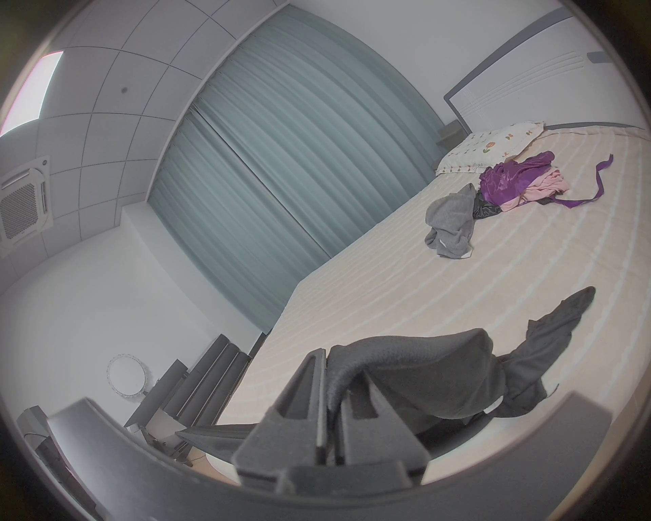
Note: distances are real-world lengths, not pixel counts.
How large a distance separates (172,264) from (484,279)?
2939mm

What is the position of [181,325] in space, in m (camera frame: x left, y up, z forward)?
(1.942, -0.878, 1.891)

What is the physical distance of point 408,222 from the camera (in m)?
0.89

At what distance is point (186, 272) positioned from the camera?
206.1cm

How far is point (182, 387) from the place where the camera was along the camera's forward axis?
127.2 centimetres

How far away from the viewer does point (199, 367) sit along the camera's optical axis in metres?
1.57

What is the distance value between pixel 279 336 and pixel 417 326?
2.546 feet

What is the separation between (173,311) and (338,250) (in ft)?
7.75

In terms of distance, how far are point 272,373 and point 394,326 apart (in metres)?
0.54

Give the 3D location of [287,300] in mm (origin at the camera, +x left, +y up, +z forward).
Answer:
(479, -504, 2178)

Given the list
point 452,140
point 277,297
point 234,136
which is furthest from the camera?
point 277,297

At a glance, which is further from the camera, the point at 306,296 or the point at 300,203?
the point at 300,203

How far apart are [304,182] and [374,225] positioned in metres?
0.77

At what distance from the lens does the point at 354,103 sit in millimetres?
1212

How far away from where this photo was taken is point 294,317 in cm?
101.2

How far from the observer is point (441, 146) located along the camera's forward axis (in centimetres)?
127.2

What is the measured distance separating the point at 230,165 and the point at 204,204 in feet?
2.00

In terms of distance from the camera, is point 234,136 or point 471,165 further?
point 234,136

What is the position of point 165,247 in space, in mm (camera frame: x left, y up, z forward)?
(2257, 196, 1959)

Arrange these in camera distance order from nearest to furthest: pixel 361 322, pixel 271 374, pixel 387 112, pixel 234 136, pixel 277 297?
pixel 361 322 < pixel 271 374 < pixel 387 112 < pixel 234 136 < pixel 277 297

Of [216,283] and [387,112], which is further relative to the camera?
[216,283]

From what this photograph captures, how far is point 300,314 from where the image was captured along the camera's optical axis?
3.186 ft

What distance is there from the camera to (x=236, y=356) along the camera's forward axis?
201.7 centimetres
